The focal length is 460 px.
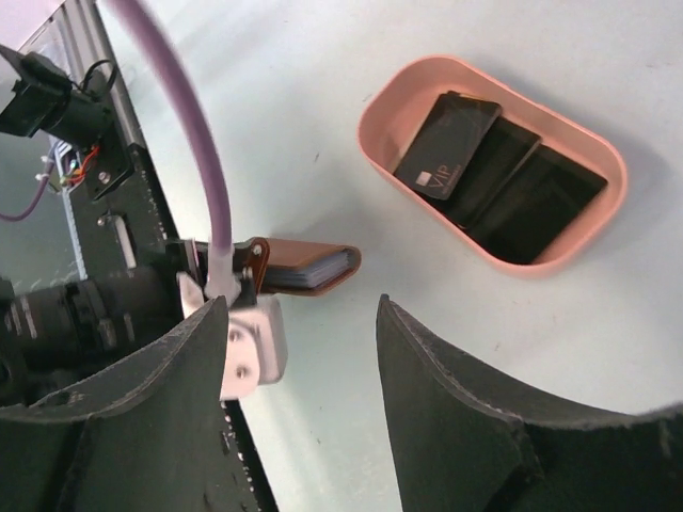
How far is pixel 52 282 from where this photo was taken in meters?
0.535

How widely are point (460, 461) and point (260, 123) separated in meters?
0.443

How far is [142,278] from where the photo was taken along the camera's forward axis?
0.887 feet

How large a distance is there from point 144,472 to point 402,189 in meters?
0.300

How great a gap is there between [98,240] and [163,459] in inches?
20.04

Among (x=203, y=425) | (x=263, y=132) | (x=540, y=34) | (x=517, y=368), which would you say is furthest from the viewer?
(x=263, y=132)

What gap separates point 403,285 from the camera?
1.199 ft

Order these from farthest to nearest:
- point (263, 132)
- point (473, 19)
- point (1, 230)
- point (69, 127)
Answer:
point (1, 230) > point (69, 127) > point (263, 132) > point (473, 19)

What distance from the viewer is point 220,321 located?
0.131m

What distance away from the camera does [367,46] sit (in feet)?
1.447

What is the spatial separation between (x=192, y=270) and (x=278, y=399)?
0.551 feet

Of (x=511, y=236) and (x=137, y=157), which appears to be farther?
(x=137, y=157)

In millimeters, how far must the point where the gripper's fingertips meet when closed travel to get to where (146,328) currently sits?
154

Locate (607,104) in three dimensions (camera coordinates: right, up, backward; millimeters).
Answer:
(190, 109, -342)

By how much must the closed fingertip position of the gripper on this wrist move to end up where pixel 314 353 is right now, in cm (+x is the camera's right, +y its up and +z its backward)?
(-1.0, -6.4, -23.1)

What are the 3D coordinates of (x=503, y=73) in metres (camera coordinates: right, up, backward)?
(0.129, 0.147, -0.380)

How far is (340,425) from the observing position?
0.356 m

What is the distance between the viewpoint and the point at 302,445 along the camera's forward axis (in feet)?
1.195

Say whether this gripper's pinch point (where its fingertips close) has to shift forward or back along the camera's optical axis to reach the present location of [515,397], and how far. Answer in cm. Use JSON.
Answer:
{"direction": "back", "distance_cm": 7.1}

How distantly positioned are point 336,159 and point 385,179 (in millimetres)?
68

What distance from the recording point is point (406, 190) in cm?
34.3

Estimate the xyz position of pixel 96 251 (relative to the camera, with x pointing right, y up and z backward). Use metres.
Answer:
(-0.287, 0.006, -0.516)

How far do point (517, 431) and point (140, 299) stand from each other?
25.0cm

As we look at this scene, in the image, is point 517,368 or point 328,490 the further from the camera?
point 328,490

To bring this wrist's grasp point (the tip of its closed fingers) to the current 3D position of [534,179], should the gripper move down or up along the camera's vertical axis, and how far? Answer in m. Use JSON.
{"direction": "up", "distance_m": 0.071}

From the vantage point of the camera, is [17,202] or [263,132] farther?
[17,202]

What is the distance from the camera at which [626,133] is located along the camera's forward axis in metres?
0.332
